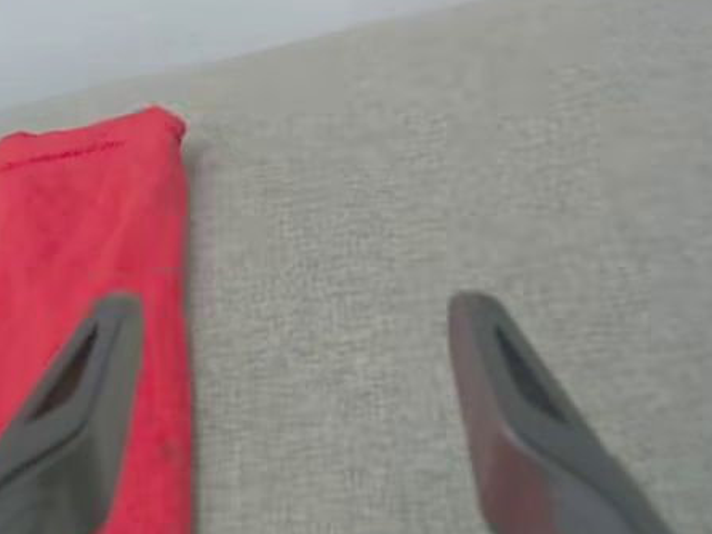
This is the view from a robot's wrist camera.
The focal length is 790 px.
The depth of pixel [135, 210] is 29 centimeters.
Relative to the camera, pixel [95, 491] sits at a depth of 8 centimeters.
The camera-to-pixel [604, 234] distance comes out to 26 centimeters.
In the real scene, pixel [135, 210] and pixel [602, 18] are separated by 22 centimeters, point to point.
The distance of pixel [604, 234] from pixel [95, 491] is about 21 centimeters.
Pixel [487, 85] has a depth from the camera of 33 centimeters.
